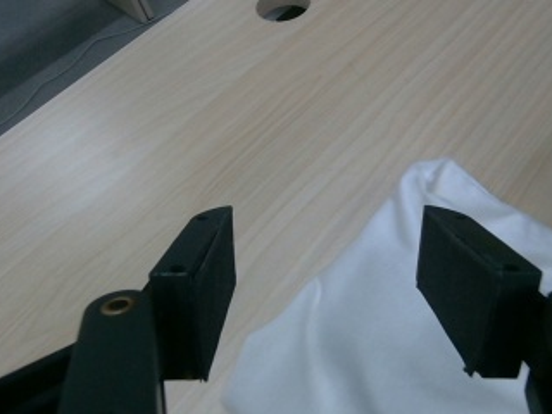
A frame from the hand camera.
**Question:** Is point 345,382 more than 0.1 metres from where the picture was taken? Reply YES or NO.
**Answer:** YES

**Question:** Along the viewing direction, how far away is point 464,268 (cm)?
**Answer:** 7.8 centimetres

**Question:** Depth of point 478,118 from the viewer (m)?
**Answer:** 0.243 metres

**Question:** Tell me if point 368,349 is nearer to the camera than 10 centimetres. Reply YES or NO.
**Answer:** NO

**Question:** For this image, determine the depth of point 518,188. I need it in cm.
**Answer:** 21.2 centimetres

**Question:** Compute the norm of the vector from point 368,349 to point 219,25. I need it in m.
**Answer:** 0.306 metres

